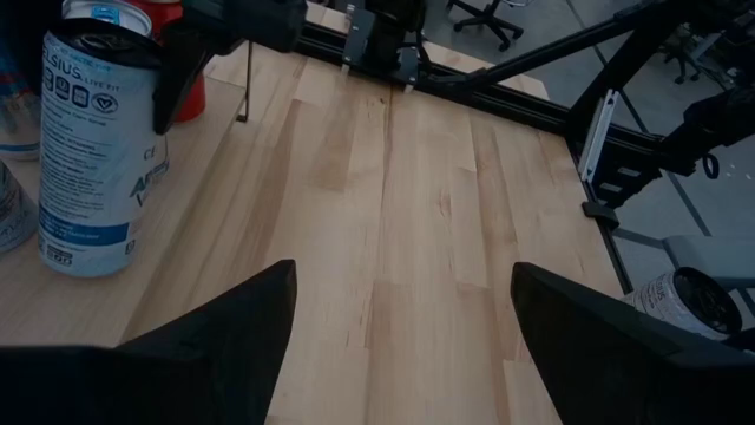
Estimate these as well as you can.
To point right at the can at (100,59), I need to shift 15 centimeters left and 6 centimeters up.
